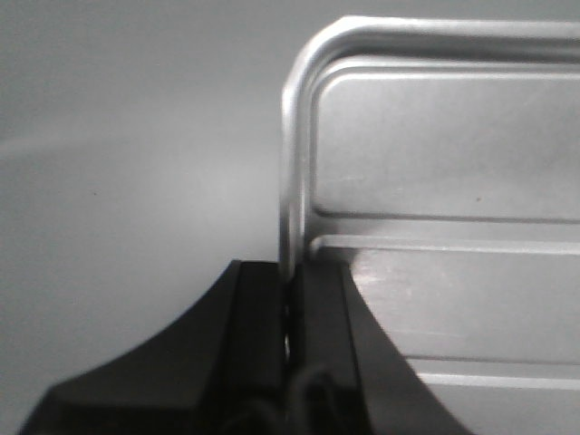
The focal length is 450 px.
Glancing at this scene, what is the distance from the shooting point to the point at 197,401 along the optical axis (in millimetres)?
58

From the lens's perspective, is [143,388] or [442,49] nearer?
[143,388]

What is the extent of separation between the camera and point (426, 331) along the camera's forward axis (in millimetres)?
141

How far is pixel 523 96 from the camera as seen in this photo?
117 mm

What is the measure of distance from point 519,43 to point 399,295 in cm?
7.7

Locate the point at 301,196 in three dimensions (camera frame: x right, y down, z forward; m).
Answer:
(0.006, 0.000, 0.123)

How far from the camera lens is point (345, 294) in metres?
0.10

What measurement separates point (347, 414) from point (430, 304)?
0.264 ft

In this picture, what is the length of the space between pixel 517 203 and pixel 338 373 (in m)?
0.08

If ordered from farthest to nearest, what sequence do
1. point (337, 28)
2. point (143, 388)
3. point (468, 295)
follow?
point (468, 295), point (337, 28), point (143, 388)

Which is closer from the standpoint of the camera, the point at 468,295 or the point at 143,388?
the point at 143,388

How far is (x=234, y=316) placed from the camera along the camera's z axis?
91mm

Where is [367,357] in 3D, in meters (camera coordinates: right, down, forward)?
(0.015, 0.028, 0.077)

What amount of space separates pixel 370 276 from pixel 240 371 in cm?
6.5

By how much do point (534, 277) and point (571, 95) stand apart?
53 millimetres

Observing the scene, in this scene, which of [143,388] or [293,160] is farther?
[293,160]

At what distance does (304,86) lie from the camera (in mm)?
117

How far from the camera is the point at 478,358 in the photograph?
142 mm

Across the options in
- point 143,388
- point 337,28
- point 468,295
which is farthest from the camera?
point 468,295

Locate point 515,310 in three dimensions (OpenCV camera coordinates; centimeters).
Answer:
(7.1, 3.4, 13.7)

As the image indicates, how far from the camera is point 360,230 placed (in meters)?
0.13

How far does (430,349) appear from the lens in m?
0.14

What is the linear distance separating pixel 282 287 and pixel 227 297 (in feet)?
0.05
